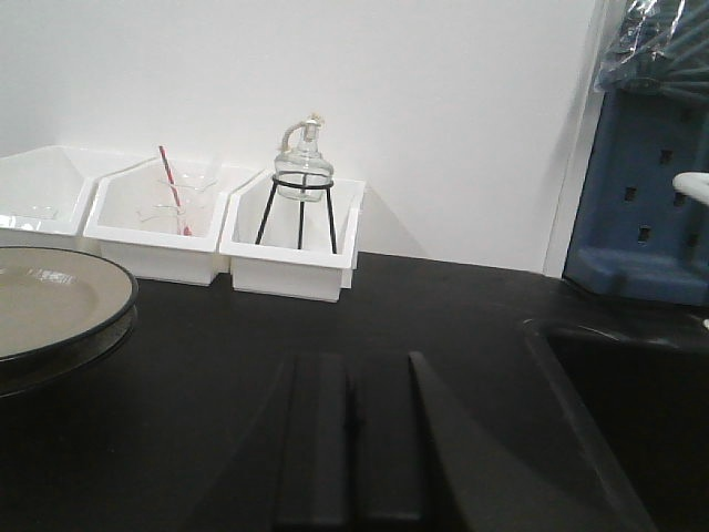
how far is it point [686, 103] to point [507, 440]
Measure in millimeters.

547 mm

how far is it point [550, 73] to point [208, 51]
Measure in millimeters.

483 mm

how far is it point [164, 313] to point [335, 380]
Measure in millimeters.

533 mm

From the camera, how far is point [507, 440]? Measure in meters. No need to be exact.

0.44 m

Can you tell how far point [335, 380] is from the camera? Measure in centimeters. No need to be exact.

10 cm

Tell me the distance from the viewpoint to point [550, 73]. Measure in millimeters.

773 mm

